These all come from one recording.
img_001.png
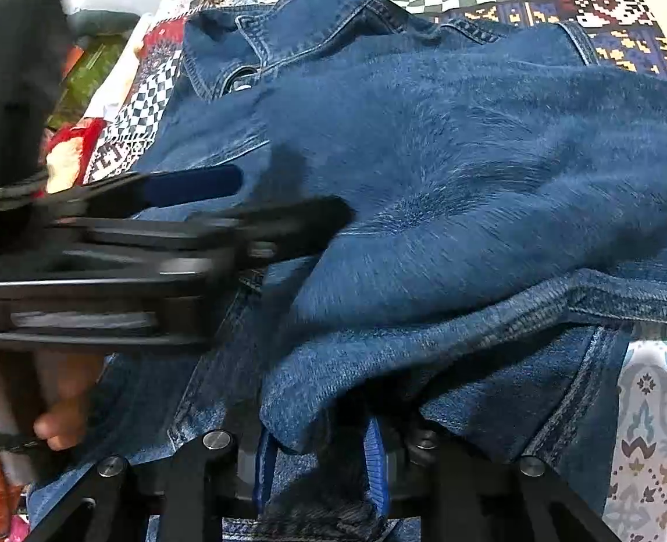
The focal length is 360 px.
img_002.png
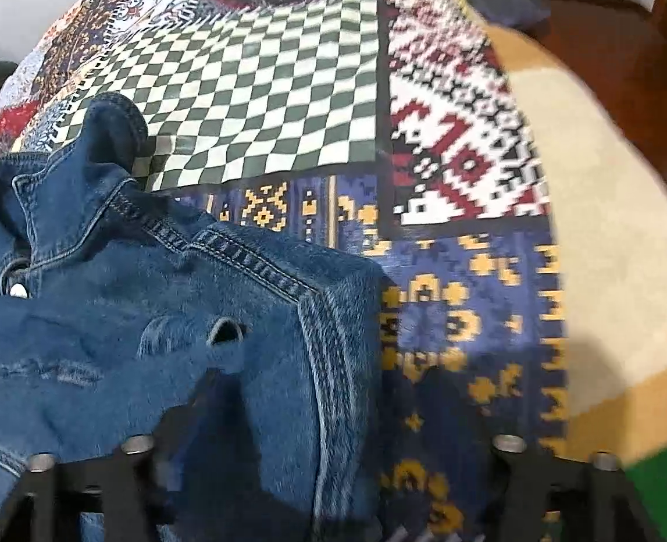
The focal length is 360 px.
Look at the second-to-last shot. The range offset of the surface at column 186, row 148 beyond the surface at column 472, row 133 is 179 mm.
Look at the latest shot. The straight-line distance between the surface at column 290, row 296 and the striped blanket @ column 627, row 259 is 142 mm.
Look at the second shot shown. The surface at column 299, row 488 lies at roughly 90 mm from the camera.
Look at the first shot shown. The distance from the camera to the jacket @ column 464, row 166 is 103 mm.
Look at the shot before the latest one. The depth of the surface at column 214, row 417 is 135 mm.
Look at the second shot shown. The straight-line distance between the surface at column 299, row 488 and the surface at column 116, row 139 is 195 mm.
